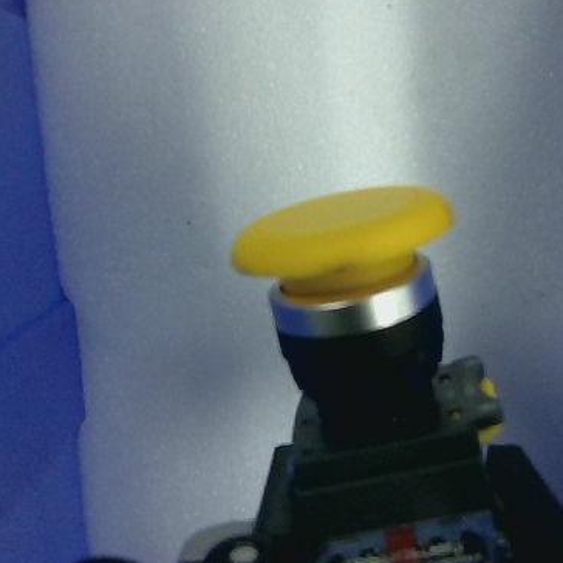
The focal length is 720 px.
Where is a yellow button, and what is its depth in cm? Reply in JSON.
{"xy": [341, 243], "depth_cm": 13.1}
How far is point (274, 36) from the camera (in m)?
0.193
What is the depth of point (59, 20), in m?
0.188
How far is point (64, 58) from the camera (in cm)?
19.0
